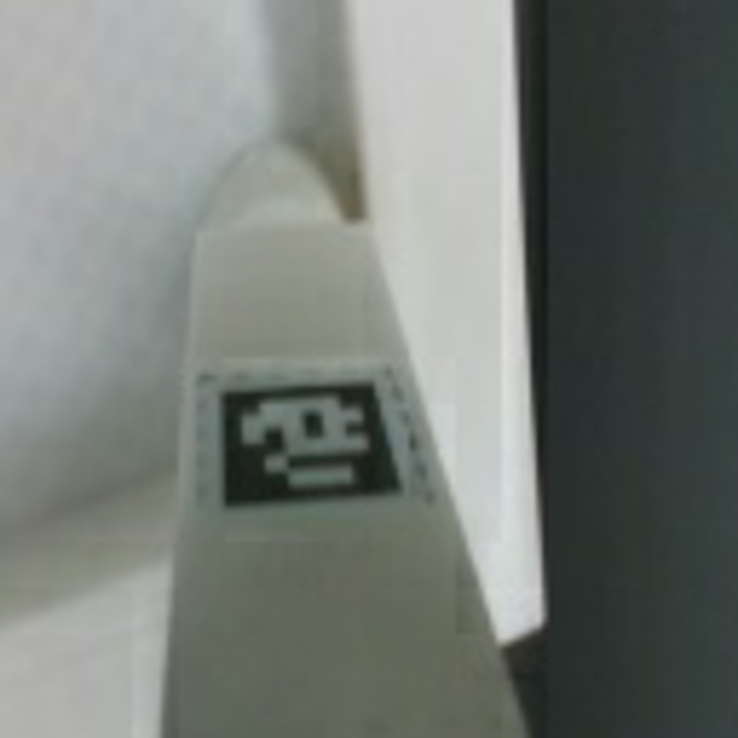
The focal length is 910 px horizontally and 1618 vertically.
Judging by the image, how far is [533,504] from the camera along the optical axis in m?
0.189

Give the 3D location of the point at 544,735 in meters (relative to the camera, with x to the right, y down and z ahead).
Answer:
(0.044, 0.052, 0.231)

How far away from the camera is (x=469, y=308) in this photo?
17.8 centimetres

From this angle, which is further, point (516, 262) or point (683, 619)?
point (683, 619)

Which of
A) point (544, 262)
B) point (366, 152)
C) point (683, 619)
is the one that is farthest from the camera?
point (683, 619)

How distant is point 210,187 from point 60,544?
0.181ft

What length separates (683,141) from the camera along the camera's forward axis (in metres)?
0.206

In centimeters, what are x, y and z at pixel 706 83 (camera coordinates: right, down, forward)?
(7.1, -3.4, 20.4)

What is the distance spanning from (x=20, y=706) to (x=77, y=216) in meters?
0.058

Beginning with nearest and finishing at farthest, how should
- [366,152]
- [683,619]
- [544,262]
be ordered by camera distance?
[366,152] < [544,262] < [683,619]

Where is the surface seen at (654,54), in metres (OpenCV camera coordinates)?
(0.060, -0.037, 0.201)

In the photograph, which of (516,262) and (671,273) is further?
(671,273)

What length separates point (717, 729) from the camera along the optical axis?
238 millimetres

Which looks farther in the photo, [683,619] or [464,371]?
[683,619]

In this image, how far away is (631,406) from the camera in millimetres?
217

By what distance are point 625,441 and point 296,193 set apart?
0.087 meters

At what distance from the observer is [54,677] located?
178 mm

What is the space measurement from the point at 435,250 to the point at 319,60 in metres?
0.036

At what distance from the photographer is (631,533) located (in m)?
0.223

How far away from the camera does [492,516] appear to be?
188mm

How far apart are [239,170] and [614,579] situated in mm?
107

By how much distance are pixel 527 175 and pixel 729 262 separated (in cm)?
4.8

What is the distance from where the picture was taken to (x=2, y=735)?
7.02 inches
